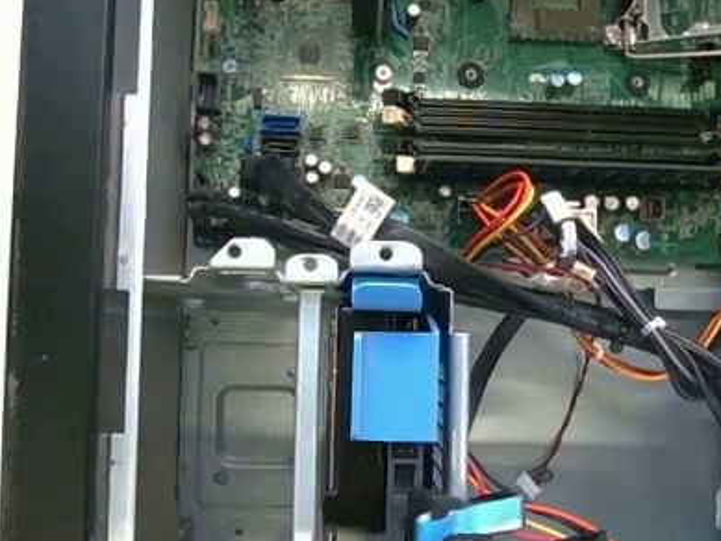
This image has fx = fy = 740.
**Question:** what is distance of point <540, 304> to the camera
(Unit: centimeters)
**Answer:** about 26.0 cm

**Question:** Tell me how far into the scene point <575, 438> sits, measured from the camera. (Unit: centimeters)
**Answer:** about 33.2 cm

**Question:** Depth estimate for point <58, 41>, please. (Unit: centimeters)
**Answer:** about 16.2 cm

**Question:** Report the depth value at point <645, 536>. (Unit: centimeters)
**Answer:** about 33.0 cm

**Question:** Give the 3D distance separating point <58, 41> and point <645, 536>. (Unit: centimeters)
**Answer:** about 31.0 cm

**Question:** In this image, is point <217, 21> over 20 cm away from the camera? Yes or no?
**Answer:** yes

